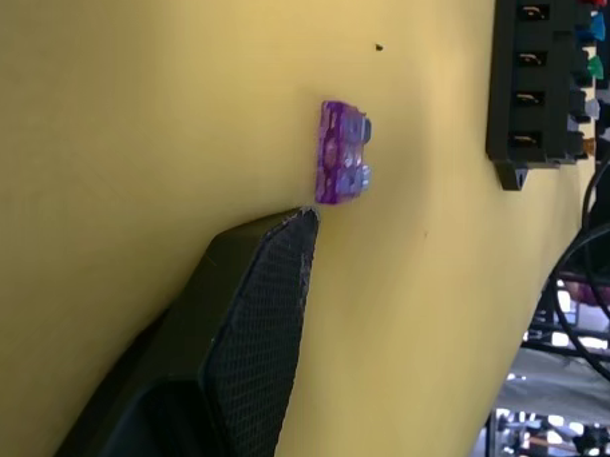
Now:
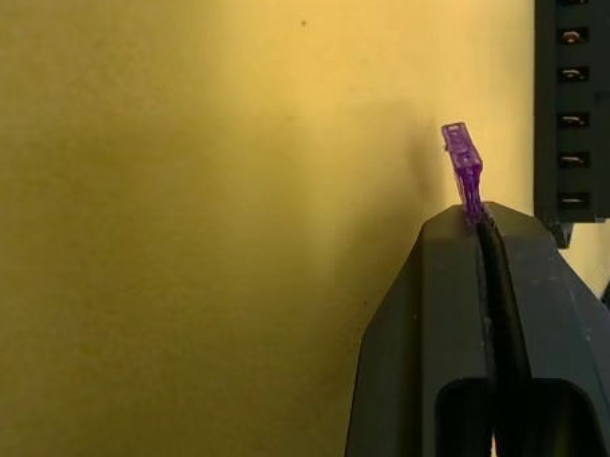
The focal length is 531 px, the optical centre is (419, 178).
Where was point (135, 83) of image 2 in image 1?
out of view
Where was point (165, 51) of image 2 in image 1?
out of view
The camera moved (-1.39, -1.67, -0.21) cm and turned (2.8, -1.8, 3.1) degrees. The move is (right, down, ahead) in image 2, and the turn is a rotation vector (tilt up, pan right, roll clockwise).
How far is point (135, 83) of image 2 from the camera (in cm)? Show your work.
Match in image 1: out of view, so can't triangulate
Depth by eye: about 6.0 cm
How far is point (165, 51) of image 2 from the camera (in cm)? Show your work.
Match in image 1: out of view, so can't triangulate
Depth by eye: about 6.3 cm
